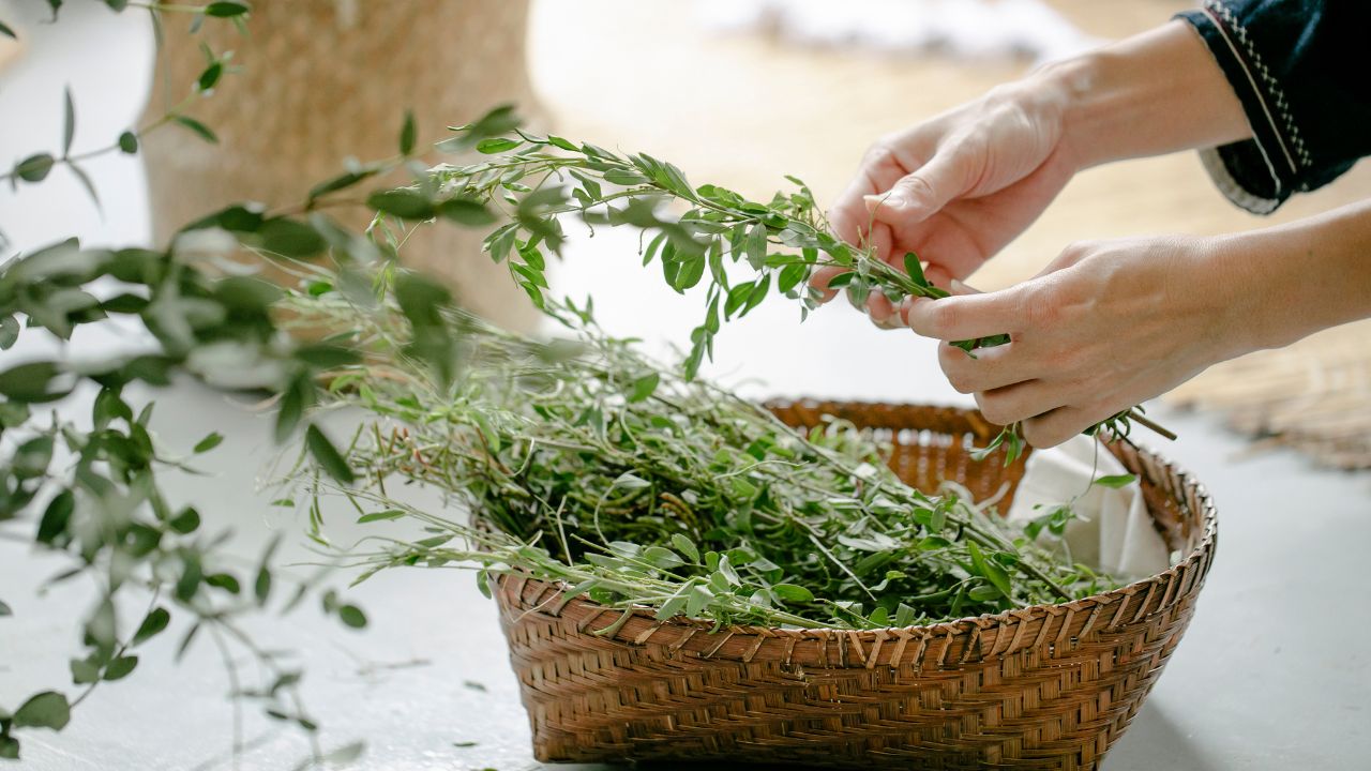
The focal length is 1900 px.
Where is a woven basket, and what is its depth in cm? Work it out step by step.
Position in the image: (870, 671)
Edges: (524, 698), (1193, 605)
Apparent size = √((1193 - 524)² + (698 - 605)²) = 675 px
Physical size ≈ 31.1 cm
Depth = focal length × physical size / apparent size = 1900 × 31.1 / 675 = 87.5 cm
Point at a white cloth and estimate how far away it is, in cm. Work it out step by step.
Position in the image: (1096, 509)
Edges: (1029, 455), (1164, 570)
Apparent size = √((1164 - 1029)² + (570 - 455)²) = 177 px
Physical size ≈ 9.9 cm
Depth = focal length × physical size / apparent size = 1900 × 9.9 / 177 = 106.3 cm
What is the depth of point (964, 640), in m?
0.839
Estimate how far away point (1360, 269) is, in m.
0.890
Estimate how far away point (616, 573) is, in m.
0.869
